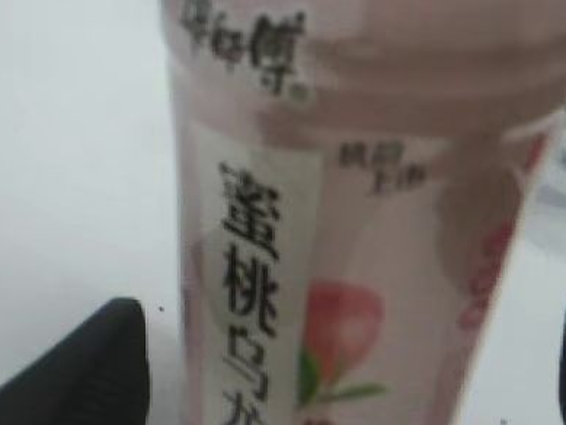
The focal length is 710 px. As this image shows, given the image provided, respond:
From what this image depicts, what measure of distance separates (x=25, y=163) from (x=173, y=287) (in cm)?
7.5

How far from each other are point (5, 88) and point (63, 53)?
0.111 ft

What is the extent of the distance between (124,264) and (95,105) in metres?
0.09

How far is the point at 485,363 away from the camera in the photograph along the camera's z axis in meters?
0.20

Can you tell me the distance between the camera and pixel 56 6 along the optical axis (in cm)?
34.2

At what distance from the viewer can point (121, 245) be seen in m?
0.23

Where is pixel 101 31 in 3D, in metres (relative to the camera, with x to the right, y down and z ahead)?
(-0.083, -0.083, 0.328)

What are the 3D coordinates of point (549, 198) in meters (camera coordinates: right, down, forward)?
(0.098, -0.005, 0.259)

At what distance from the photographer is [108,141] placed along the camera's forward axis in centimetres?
26.6

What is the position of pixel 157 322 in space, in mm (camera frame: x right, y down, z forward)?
(-35, 31, 211)

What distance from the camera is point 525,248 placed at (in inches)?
9.39

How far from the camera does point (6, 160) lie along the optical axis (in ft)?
0.83

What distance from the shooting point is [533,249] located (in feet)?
0.78

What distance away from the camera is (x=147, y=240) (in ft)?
0.76

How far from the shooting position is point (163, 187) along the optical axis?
0.25 m
